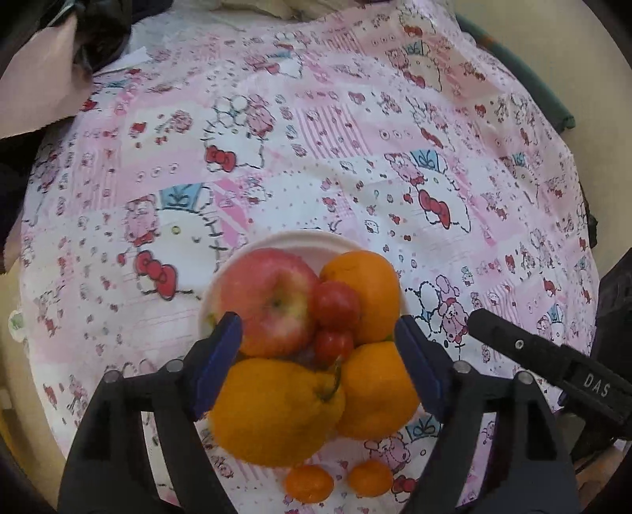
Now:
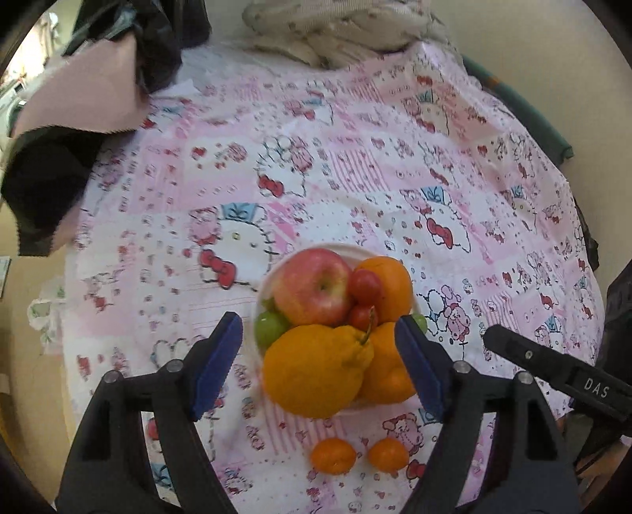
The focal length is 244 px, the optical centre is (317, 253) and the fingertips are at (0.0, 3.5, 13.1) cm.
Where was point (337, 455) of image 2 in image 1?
[311, 487]
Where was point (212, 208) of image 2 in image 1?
[150, 195]
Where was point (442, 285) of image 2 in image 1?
[437, 275]
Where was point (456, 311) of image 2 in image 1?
[452, 308]
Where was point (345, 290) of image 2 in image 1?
[306, 309]
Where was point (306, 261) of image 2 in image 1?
[255, 269]
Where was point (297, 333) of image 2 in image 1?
[245, 370]
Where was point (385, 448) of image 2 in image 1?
[367, 472]
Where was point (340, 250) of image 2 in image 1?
[306, 239]
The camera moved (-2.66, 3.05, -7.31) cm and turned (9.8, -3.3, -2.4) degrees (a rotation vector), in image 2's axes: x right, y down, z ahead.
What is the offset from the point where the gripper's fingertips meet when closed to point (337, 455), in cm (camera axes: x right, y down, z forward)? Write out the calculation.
In image 1: (311, 487)
Lens distortion: too large to triangulate
Estimated depth ≈ 17.3 cm
Right of the camera ≈ 1.9 cm
Down from the camera ≈ 19.4 cm
From the fingertips = (right, down, depth) - fingertips = (1.9, 19.4, 17.3) - (0.0, 3.5, 13.1) = (1.9, 15.9, 4.2) cm
Would closing now pinch that exact spot? no
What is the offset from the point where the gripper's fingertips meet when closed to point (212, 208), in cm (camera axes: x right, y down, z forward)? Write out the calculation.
In image 1: (150, 195)
Lens distortion: too large to triangulate
Estimated depth ≈ 31.5 cm
Right of the camera ≈ -14.7 cm
Down from the camera ≈ -6.3 cm
From the fingertips = (right, down, depth) - fingertips = (-14.7, -6.3, 31.5) - (0.0, 3.5, 13.1) = (-14.7, -9.8, 18.4) cm
Would closing now pinch that exact spot? no
